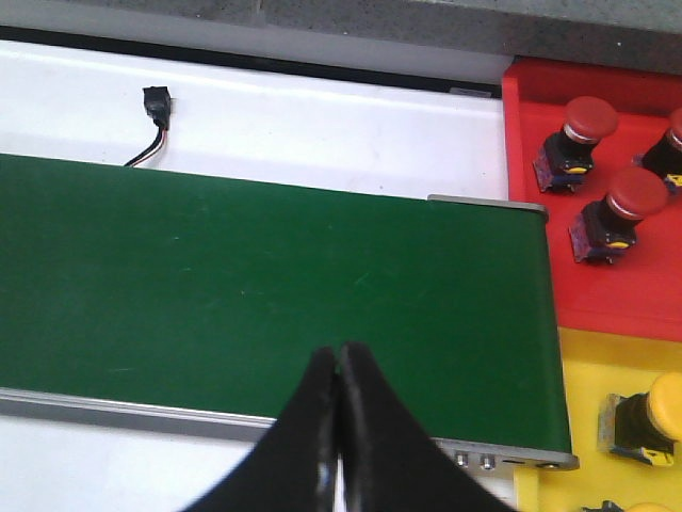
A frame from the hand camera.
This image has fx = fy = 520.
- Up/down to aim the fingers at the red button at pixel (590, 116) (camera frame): up
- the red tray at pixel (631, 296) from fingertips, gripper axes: right: 20.9 cm, down: 10.0 cm, forward: 25.2 cm
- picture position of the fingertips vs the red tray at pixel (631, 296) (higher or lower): lower
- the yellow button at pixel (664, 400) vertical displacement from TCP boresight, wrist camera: down: 10.3 cm
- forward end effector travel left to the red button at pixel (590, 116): 28.3 cm
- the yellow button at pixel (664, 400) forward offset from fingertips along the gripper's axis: 13.4 cm
